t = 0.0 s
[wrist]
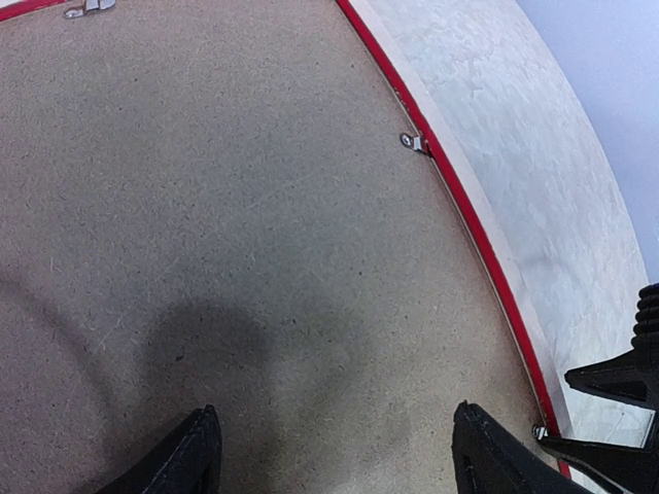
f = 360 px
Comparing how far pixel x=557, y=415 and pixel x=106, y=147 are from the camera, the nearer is pixel x=106, y=147.
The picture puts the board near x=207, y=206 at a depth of 114 millimetres.
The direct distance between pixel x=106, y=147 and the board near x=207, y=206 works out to 41 millimetres.
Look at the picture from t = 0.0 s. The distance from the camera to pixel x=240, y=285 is 113 millimetres.
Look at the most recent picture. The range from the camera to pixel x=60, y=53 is 97 millimetres.
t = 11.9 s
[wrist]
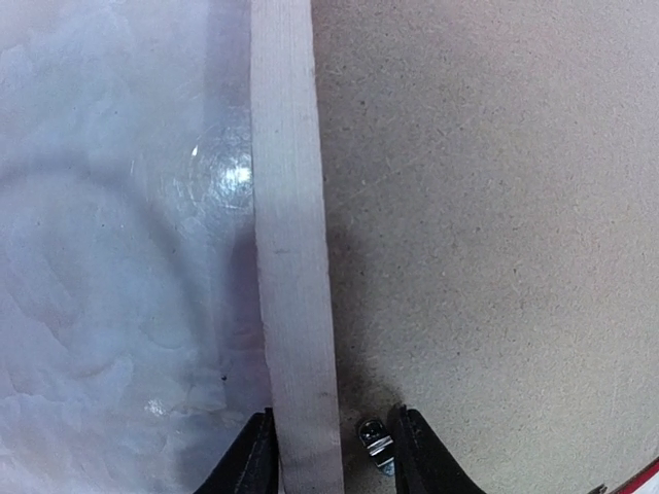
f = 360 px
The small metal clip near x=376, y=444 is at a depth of 97 millimetres.
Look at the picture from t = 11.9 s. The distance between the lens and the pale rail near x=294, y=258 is 88 millimetres.
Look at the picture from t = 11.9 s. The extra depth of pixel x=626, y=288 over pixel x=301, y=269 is 22 millimetres.
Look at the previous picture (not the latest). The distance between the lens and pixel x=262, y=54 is 141 millimetres.
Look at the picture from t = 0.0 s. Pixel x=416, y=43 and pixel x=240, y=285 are 210 millimetres apart.
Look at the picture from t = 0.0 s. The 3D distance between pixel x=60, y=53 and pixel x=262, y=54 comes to 86 millimetres.
